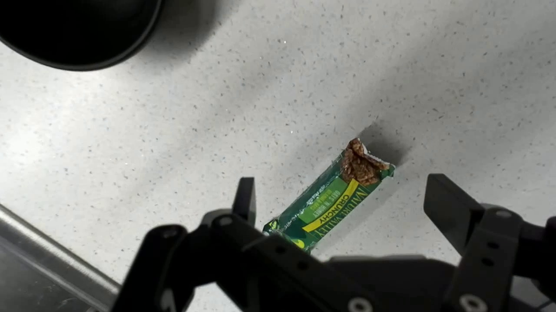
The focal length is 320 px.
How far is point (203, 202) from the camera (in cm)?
29.7
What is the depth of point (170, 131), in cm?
27.3
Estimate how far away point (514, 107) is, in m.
0.273
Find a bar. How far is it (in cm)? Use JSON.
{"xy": [328, 203], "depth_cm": 26.6}
